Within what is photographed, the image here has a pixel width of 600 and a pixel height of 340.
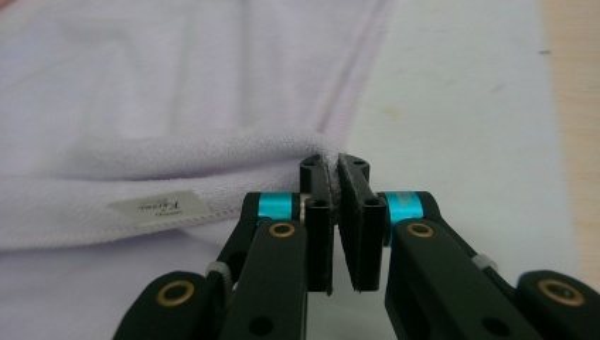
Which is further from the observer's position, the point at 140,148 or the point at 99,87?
the point at 99,87

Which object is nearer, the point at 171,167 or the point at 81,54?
the point at 171,167

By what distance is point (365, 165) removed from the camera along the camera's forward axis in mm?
99

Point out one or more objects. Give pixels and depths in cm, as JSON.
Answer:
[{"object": "white label", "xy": [159, 207], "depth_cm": 12.3}]

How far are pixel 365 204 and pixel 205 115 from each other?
0.413ft

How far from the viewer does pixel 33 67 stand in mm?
247

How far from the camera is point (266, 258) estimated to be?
0.061 m

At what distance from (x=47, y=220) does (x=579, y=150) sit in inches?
9.63

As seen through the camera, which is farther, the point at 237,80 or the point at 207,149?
the point at 237,80

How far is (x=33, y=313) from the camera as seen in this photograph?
0.113 meters

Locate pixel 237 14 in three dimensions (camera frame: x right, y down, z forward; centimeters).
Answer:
(-4.9, -12.1, 23.9)

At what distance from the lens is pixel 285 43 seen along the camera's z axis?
208 mm

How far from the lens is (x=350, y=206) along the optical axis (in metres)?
0.085

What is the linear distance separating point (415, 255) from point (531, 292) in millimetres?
20

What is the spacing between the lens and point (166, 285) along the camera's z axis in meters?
0.056

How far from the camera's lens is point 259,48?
0.205 m

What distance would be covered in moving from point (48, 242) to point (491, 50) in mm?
238

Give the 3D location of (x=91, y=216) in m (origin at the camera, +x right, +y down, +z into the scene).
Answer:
(-0.085, 0.019, 0.124)
